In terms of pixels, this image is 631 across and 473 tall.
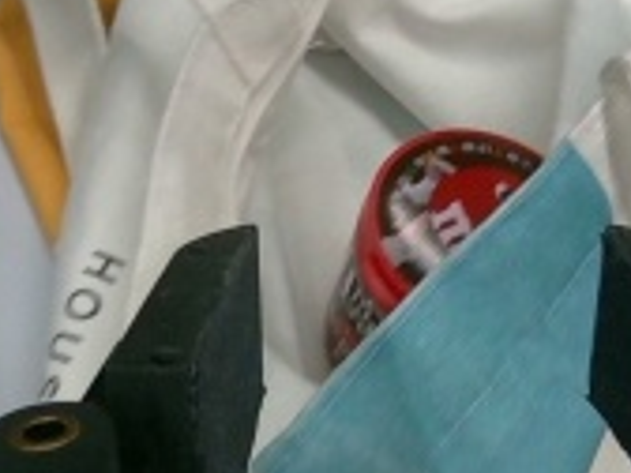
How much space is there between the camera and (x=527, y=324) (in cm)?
15.7

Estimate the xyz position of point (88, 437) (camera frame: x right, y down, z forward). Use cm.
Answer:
(-1.9, 1.7, 7.0)

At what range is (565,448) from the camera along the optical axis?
161 mm

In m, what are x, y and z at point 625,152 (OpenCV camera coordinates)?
(0.066, -0.018, 0.170)

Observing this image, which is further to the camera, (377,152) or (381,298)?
(377,152)

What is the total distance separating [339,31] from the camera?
0.986 ft

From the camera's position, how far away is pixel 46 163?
28.7 centimetres

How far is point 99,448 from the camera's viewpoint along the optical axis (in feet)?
0.224

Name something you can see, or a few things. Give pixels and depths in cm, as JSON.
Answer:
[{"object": "light-blue strip", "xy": [448, 407], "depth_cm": 14.2}, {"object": "can", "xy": [418, 238], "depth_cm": 20.8}]

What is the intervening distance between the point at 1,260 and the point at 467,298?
184 mm

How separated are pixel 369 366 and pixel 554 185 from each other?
0.060m

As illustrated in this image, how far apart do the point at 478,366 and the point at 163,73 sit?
14.1 centimetres

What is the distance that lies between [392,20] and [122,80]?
3.89 inches

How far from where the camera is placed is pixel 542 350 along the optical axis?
15.9cm

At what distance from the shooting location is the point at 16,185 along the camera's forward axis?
0.288m

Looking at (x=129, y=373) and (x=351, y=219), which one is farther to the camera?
(x=351, y=219)

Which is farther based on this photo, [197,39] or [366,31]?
[366,31]

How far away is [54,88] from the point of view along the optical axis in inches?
11.05
